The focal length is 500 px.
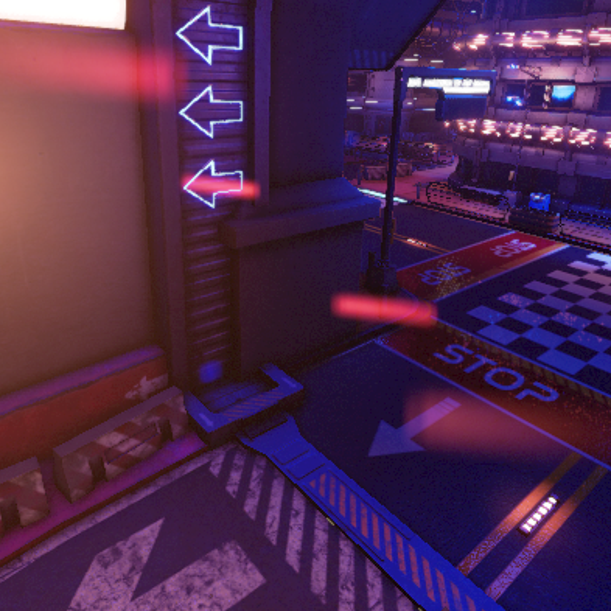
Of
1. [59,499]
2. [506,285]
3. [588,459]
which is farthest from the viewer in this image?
[506,285]

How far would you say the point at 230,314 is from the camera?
1153 centimetres

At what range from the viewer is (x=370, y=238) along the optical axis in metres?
23.0

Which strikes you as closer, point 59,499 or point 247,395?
point 59,499

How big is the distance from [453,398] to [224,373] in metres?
5.41

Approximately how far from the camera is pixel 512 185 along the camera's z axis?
27.7 metres

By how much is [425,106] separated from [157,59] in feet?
182

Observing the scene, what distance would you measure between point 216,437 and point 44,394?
3.34 metres

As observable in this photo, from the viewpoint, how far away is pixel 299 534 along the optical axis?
8.72 m

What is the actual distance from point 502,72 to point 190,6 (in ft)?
79.9

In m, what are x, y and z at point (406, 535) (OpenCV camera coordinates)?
(1.61, 3.64, 8.70)

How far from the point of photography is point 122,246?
32.0 feet

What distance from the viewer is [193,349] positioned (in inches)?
441

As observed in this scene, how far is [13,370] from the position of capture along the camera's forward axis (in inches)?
363

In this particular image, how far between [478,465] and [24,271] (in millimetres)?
9242

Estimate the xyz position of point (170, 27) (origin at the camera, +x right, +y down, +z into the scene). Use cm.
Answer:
(-236, -485, 800)

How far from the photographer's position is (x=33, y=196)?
8.29 m

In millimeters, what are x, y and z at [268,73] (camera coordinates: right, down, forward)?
(-769, -4747, 9583)

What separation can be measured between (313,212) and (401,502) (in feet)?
20.0

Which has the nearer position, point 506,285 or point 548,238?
point 506,285

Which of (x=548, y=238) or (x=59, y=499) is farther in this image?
(x=548, y=238)

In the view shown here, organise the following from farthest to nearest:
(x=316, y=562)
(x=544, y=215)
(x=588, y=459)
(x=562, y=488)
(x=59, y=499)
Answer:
(x=544, y=215), (x=588, y=459), (x=562, y=488), (x=59, y=499), (x=316, y=562)

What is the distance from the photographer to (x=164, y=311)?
1033 cm
